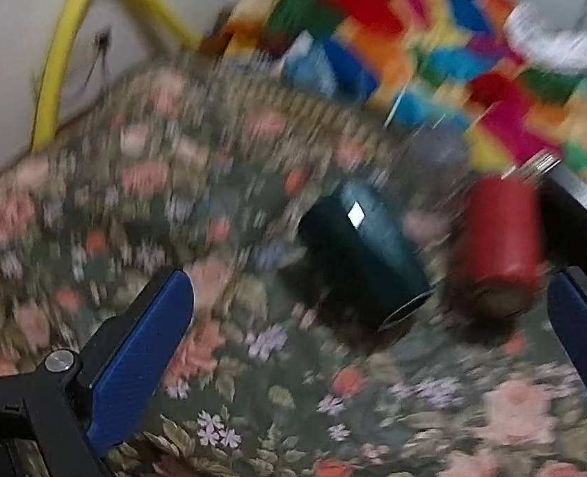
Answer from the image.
I'd like the distance from the camera to pixel [270, 385].
(a) 54.1 cm (b) 220.7 cm (c) 26.8 cm (d) 109.3 cm
Answer: c
Work out how far pixel [288, 122] is from the camera's viewpoint.
(a) 59.4 cm (b) 36.5 cm (c) 13.8 cm (d) 22.4 cm
Answer: a
Pixel [183, 130] or pixel [528, 360]: which one is farther away from the camera?
(a) pixel [528, 360] (b) pixel [183, 130]
Answer: b
Depth-wise, which is further back, pixel [81, 241] or pixel [175, 431]?
(a) pixel [81, 241] (b) pixel [175, 431]
Answer: a
I want to know how far pixel [354, 231] is from the camera.
(a) 14.5 cm (b) 7.8 cm (c) 27.1 cm (d) 4.2 cm
Answer: c
dist pixel [183, 130] to pixel [354, 231]?
(a) 31.2 cm (b) 56.5 cm
Answer: a
